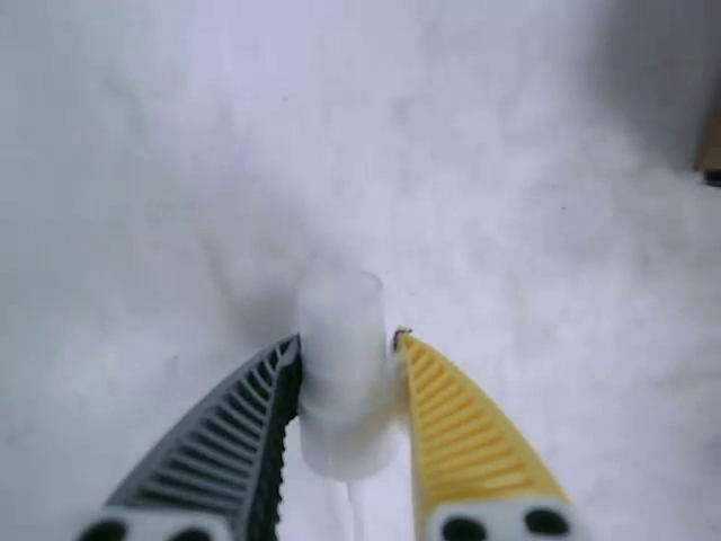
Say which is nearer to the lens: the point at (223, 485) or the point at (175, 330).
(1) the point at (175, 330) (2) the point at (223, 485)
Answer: 2
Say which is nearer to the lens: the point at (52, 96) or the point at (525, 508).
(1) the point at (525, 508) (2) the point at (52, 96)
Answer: 1
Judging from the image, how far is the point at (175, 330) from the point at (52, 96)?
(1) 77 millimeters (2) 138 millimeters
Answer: 1
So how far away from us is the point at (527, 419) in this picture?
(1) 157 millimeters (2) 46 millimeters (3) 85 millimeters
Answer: 1
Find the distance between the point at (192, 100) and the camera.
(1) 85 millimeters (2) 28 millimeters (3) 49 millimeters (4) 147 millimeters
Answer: 4
